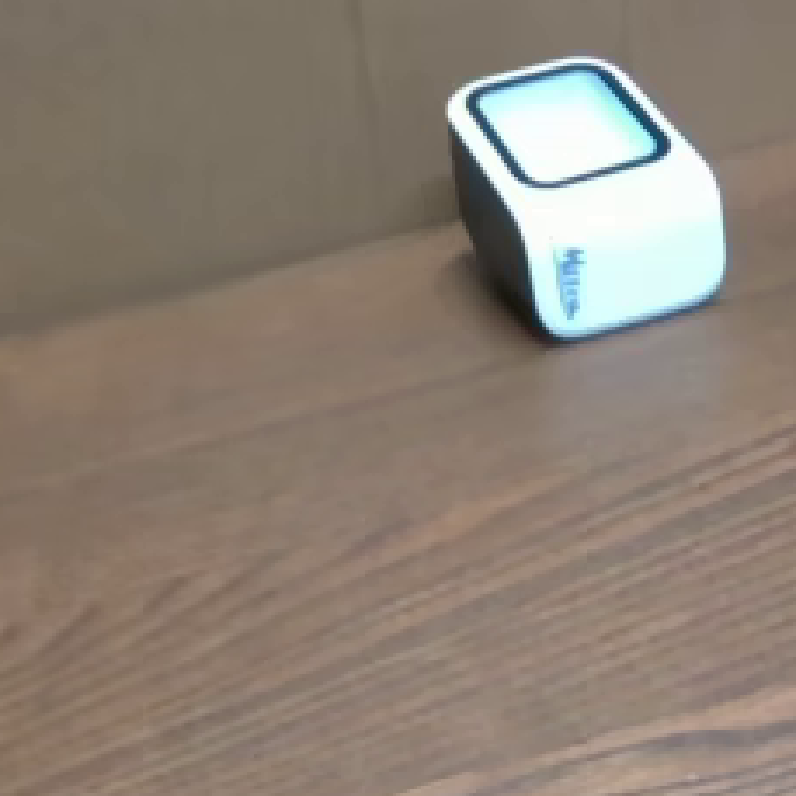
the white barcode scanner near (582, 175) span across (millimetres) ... 108
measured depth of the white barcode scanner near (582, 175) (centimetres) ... 49.1
